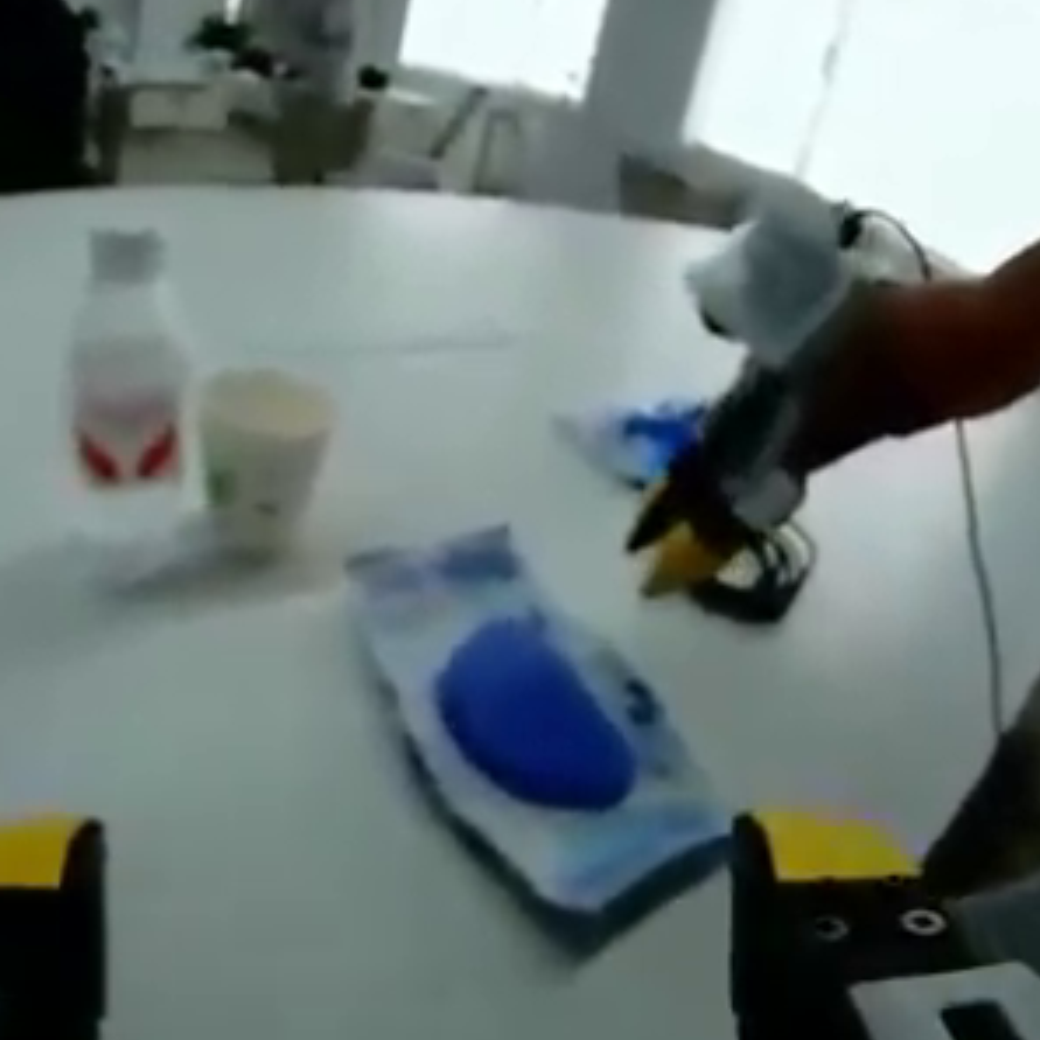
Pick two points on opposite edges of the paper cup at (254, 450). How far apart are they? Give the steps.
True span ≈ 9.6 cm
Edge pixels: (228, 549), (276, 373)
Apparent span = √((276 - 228)² + (549 - 373)²) = 182 px
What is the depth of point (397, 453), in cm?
50.7
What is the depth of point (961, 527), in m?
0.611
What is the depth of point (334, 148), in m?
3.353
